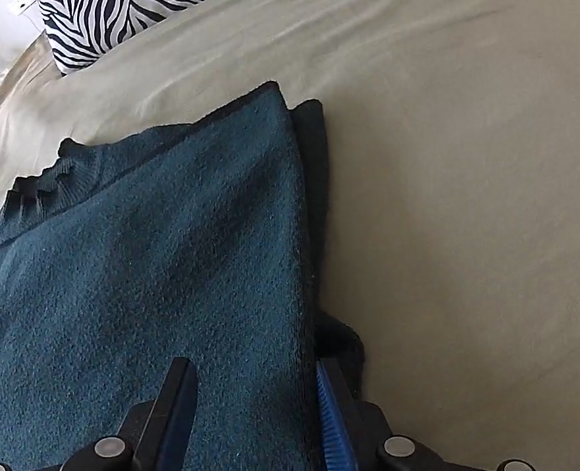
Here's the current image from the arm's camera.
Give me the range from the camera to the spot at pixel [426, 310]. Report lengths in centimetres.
15.6 cm.

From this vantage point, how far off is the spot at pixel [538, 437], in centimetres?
10.9 cm.

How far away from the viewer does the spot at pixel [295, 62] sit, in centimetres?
31.2 cm.

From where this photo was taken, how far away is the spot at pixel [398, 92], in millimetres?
242 mm.

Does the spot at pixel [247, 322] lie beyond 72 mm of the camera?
Yes.

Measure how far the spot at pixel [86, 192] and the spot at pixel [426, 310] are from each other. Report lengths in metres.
0.279 m.

